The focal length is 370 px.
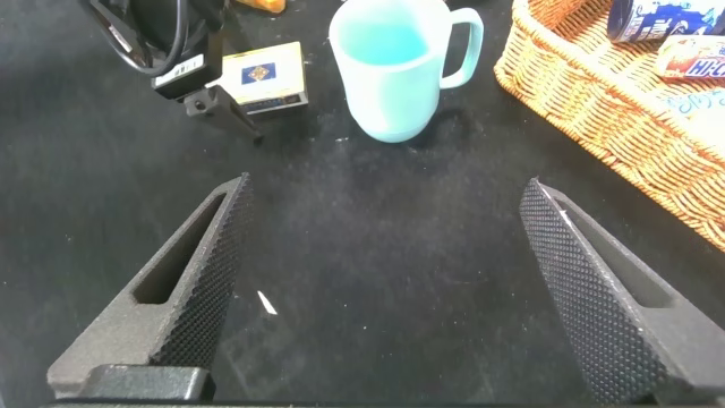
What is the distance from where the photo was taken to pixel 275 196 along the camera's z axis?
308mm

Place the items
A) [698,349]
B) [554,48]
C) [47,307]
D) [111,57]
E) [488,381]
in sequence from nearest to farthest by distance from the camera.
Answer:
[698,349] → [488,381] → [554,48] → [47,307] → [111,57]

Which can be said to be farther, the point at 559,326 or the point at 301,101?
the point at 301,101

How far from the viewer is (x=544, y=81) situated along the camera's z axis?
286 mm

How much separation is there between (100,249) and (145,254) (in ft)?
0.142

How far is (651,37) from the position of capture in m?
0.301

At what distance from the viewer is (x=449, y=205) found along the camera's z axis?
28.8 centimetres

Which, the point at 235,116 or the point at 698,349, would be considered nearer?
the point at 698,349

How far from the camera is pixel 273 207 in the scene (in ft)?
0.997

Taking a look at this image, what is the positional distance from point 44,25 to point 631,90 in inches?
23.50

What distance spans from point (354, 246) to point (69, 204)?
26.1cm

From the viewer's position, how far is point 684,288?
0.805 feet

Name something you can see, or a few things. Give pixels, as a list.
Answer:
- mug (390, 62)

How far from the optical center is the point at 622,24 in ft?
0.994

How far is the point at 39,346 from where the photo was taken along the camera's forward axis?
0.277m

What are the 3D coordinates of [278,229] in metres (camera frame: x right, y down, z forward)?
(-0.066, 0.017, 0.296)

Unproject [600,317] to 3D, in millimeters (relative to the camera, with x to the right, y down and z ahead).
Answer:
(54, 25, 81)

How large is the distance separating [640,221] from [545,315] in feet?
0.337
